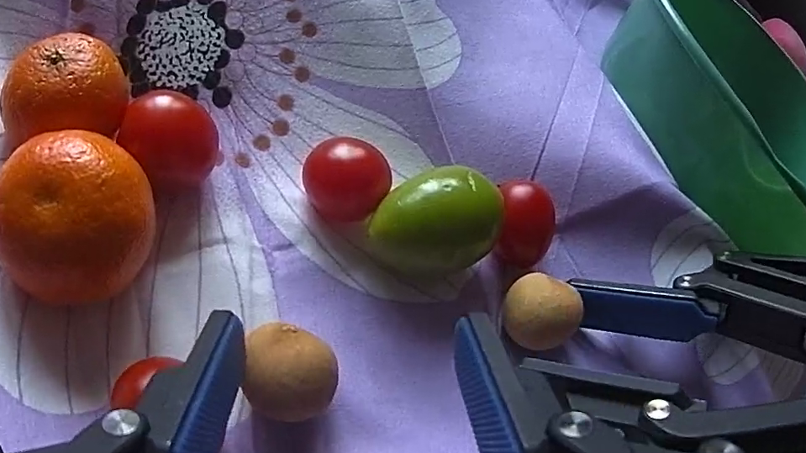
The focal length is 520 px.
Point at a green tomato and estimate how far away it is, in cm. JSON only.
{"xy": [438, 223], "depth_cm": 15.0}
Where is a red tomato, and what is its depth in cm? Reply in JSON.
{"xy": [345, 174], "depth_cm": 15.7}
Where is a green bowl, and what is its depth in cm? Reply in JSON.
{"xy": [745, 140], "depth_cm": 15.6}
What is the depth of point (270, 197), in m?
0.167
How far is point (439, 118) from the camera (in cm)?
19.8
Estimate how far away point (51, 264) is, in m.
0.102
